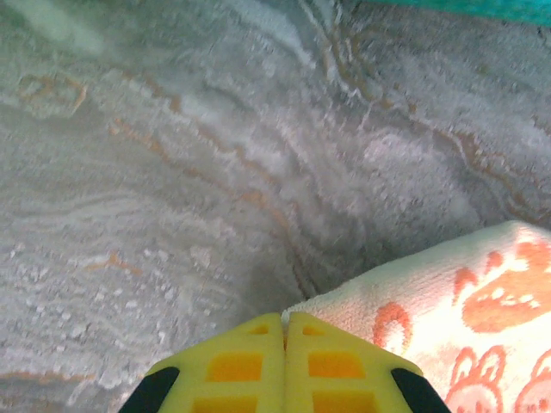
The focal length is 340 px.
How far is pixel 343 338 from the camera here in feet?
0.247

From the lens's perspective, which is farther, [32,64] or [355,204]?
[355,204]

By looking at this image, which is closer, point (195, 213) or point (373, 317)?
point (373, 317)

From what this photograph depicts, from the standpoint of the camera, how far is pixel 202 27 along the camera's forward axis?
0.452 ft

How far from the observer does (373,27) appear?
15.8 cm

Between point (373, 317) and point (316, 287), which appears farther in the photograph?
point (316, 287)

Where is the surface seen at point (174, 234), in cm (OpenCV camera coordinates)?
(-4.5, 1.2, 14.3)

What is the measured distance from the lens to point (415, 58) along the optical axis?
0.545ft

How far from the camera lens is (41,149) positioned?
0.414 ft

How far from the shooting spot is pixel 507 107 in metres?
0.185

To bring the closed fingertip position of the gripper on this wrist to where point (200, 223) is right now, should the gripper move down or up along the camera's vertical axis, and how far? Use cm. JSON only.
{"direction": "up", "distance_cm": 2.8}

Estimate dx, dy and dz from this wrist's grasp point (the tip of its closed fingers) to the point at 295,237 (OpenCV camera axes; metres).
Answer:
(0.006, -0.021, 0.065)

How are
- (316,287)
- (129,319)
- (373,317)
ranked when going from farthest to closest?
(316,287), (129,319), (373,317)

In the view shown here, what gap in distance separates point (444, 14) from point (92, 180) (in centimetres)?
18.2

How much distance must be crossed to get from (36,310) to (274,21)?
0.153 metres

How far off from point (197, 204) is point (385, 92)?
10.4cm

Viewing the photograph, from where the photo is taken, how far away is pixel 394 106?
0.543ft

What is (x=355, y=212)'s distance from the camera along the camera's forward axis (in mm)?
165

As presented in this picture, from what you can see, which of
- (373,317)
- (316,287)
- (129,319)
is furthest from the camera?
(316,287)

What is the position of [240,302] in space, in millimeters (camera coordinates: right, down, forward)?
(-18, 43, 154)

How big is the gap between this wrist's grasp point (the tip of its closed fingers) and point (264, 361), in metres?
0.027

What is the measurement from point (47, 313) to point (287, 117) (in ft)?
0.418

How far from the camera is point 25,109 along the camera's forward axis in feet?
0.405

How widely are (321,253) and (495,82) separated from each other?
13.3 centimetres

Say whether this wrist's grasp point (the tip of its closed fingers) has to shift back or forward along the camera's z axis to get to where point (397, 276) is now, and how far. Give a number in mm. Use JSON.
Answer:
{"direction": "forward", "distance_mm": 29}

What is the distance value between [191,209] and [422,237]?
11.9 centimetres

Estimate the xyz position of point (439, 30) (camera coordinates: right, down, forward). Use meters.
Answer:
(0.080, -0.089, 0.168)
